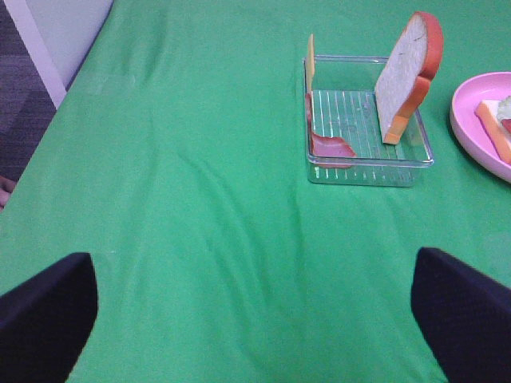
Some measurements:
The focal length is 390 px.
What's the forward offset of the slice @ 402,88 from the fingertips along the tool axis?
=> 36.1 cm.
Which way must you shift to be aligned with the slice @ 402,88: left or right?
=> Right, as far as I can tell.
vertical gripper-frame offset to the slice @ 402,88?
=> Shift 0.2 cm up to line up.
